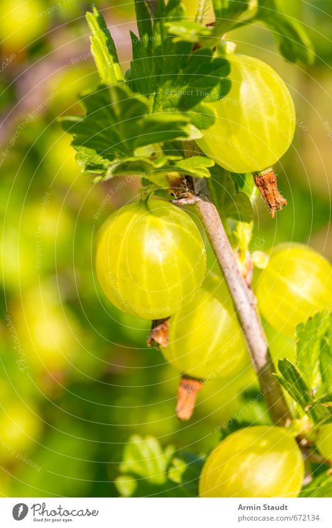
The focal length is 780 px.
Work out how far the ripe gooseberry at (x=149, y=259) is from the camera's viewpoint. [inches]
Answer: 5 in
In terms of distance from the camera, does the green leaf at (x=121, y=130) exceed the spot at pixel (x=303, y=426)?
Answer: nope
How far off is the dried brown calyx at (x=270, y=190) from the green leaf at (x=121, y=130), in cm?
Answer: 3 cm
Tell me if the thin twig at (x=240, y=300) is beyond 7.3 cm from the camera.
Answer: yep
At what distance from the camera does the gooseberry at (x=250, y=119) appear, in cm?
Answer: 12 cm
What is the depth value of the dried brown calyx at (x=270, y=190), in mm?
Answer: 127 mm
